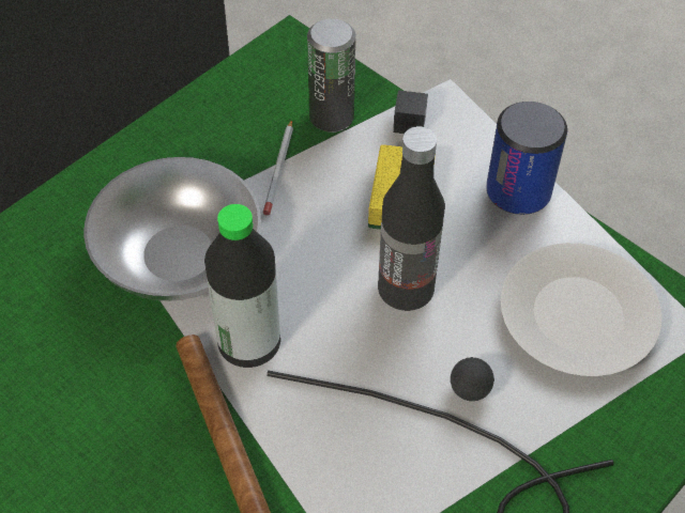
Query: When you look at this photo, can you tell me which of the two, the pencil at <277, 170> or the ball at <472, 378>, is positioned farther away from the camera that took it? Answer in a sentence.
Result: From the camera's viewpoint, the farther of the pencil at <277, 170> and the ball at <472, 378> is the pencil.
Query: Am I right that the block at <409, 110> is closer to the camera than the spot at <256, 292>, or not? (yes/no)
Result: no
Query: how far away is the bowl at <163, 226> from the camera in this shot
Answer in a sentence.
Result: Measured from the camera, the bowl at <163, 226> is 1.21 m away.
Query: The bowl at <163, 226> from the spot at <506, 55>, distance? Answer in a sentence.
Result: The Euclidean distance from the bowl at <163, 226> to the spot at <506, 55> measures 1.47 m.
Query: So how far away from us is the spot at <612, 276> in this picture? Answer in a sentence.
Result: From the lens, the spot at <612, 276> is about 1.16 m away.
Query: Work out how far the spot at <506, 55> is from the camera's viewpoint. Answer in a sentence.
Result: The depth of the spot at <506, 55> is 2.50 m.
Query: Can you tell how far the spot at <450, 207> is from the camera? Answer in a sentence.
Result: The depth of the spot at <450, 207> is 1.23 m.
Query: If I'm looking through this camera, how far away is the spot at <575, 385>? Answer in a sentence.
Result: The depth of the spot at <575, 385> is 1.10 m.
